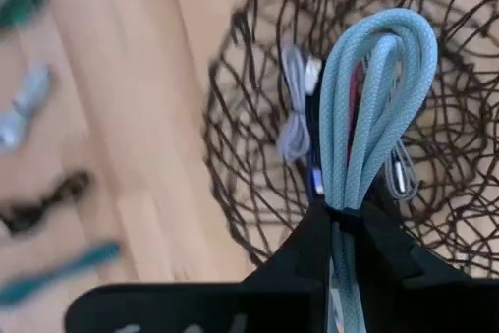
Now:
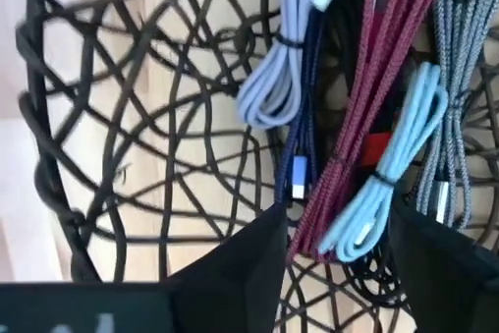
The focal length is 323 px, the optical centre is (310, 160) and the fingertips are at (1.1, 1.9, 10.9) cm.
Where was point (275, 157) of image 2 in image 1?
[302, 174]
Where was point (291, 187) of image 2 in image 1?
[315, 187]
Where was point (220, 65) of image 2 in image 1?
[265, 130]
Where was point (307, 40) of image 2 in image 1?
[307, 109]
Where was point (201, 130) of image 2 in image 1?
[261, 167]
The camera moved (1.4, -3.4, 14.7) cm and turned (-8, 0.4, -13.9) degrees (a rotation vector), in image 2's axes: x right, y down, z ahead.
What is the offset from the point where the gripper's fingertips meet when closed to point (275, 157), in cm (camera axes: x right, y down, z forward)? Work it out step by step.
Match in image 1: (302, 174)
Lens distortion: small
Corrected for the turn = (302, 174) rotated by (8, -0.4, 13.9) degrees = (302, 127)
Shift in y = 127 - 157 = -30 px
Pixels from centre = 127 - 160 = -33 px
Depth = (focal length × move down - pixels from centre × move ahead) / shift = (323 × (-3.4) - (-33) × 14.7) / (-30) = (-1098.2 - (-485.1)) / (-30) = -613.1 / (-30) = 20.4 cm
Right of the camera = (x - centre x) × depth / focal length = (275 - 310) × 20.4 / 323 = -2.2 cm
Down from the camera = (y - centre y) × depth / focal length = (157 - 160) × 20.4 / 323 = -0.2 cm
Offset = (right, down, depth) - fingertips = (-2.2, -0.2, 20.4) - (1.1, 1.9, 10.9) = (-3.3, -2.1, 9.5) cm
If I closed now, would that point be between the fingertips? no
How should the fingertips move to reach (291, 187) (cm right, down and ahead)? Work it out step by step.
Match in image 1: (315, 187)
Lens distortion: small
Corrected for the turn = (315, 187) rotated by (8, -0.4, 13.9) degrees = (312, 142)
Shift in y = 142 - 187 = -45 px
Pixels from centre = 142 - 160 = -18 px
Depth = (focal length × move down - pixels from centre × move ahead) / shift = (323 × (-3.4) - (-18) × 14.7) / (-45) = (-1098.2 - (-264.6)) / (-45) = -833.6 / (-45) = 18.5 cm
Right of the camera = (x - centre x) × depth / focal length = (291 - 310) × 18.5 / 323 = -1.1 cm
Down from the camera = (y - centre y) × depth / focal length = (187 - 160) × 18.5 / 323 = 1.5 cm
Offset = (right, down, depth) - fingertips = (-1.1, 1.5, 18.5) - (1.1, 1.9, 10.9) = (-2.2, -0.4, 7.6) cm
If I closed now, would that point be between the fingertips? no
